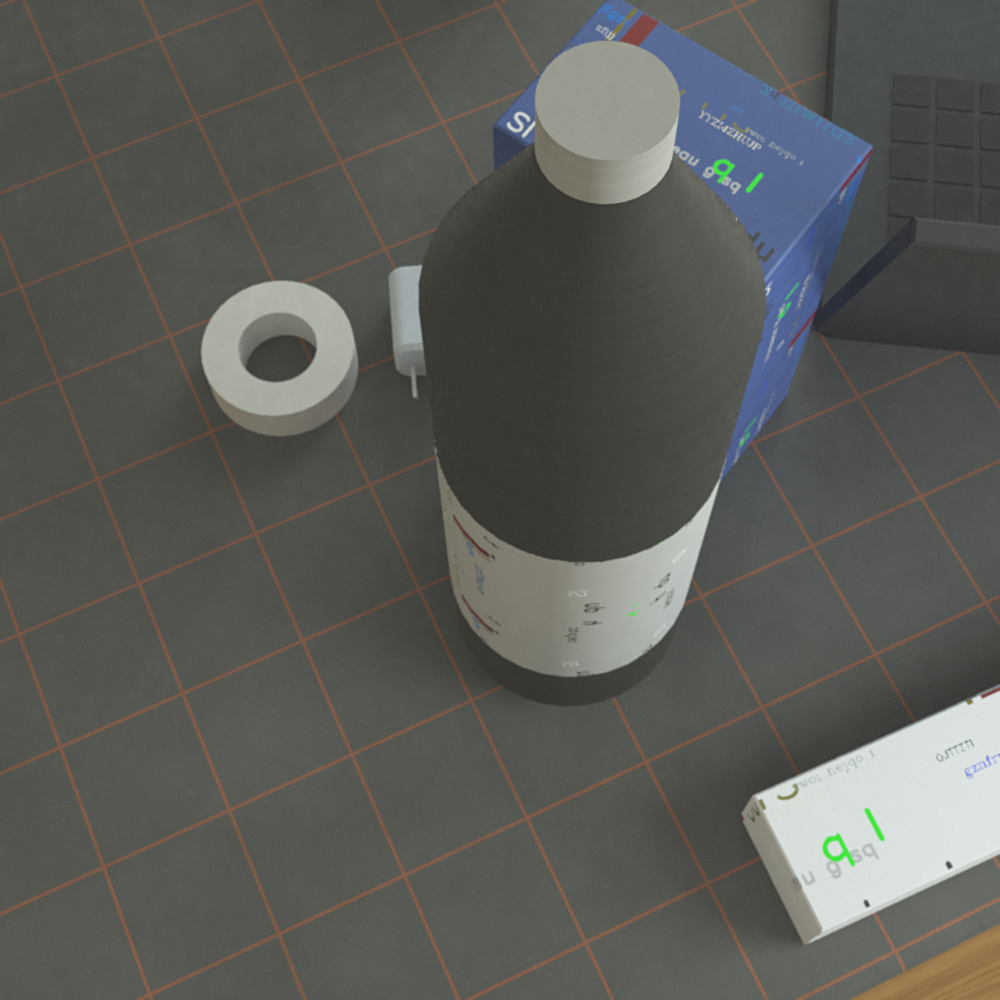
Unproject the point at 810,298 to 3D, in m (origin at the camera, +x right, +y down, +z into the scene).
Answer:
(0.109, -0.071, 0.555)

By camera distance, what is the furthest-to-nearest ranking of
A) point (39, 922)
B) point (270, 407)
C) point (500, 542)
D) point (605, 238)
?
point (270, 407) → point (39, 922) → point (500, 542) → point (605, 238)

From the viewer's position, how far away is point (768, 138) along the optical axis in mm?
488

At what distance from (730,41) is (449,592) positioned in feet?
0.956

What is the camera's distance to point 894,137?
678 millimetres

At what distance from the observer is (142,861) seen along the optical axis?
57.5 centimetres

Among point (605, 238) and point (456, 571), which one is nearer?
point (605, 238)

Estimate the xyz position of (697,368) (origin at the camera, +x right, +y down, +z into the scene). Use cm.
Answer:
(4.7, -3.1, 37.6)

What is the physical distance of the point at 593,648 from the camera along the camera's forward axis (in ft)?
1.738

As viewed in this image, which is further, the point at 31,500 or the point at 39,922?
the point at 31,500

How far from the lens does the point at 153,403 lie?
648 millimetres

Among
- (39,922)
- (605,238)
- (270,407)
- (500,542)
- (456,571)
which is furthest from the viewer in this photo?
(270,407)

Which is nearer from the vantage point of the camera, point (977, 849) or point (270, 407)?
point (977, 849)

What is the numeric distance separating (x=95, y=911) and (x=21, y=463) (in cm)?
18.3

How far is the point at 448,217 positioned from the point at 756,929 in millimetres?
297

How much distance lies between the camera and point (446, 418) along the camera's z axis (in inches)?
16.31

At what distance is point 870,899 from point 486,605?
164 mm

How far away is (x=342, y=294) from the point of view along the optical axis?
26.24 inches

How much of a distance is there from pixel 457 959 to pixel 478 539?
0.580 feet

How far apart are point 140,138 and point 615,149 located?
1.405ft

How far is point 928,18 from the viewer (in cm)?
70.4

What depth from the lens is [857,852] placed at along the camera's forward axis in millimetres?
538

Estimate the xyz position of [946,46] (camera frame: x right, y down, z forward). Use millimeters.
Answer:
(197, -201, 697)
